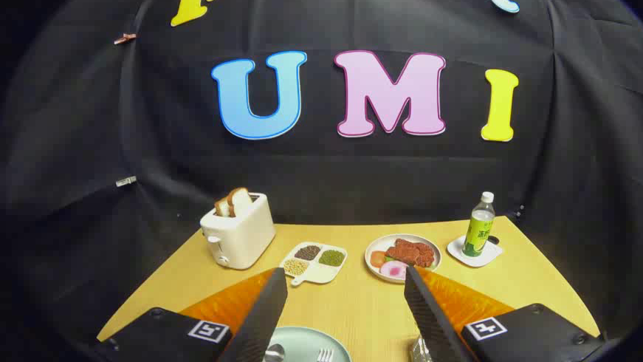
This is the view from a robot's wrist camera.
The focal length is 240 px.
In this image, the depth of the green bottle located at (480,224) is roughly 491 mm.
Measured from the camera, the white toaster located at (237,235) is 587 mm away.
The camera sees the point at (373,104) at a depth of 728 mm.
Out of the point at (533,291) and the point at (535,250), closest to the camera is the point at (533,291).
